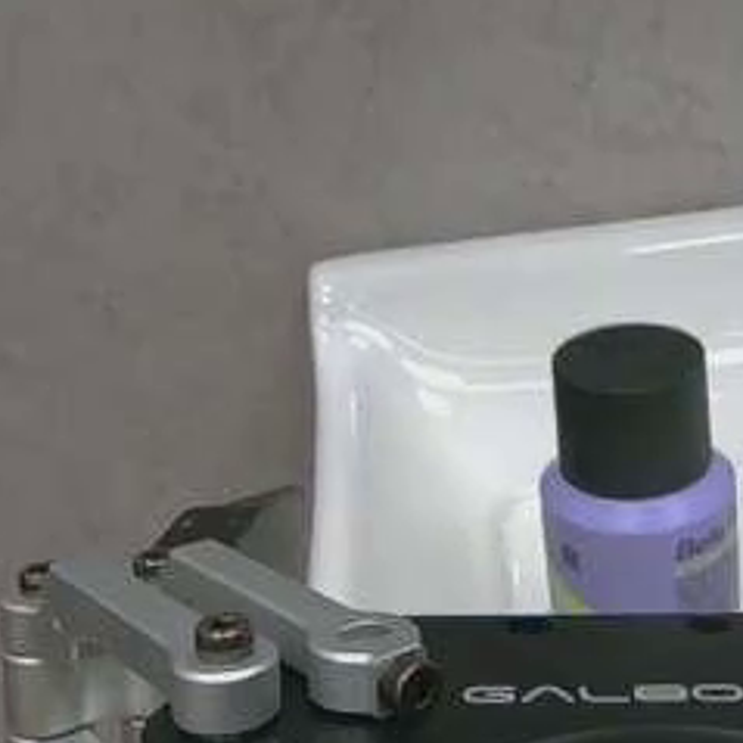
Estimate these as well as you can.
> Find the depth of the black cap.
approx. 25.8 cm
> Can I get the width of the black cap?
approx. 3.2 cm
> How far do you reckon the black cap at (629,383) is from the purple bottle at (635,483)?
approx. 2.2 cm
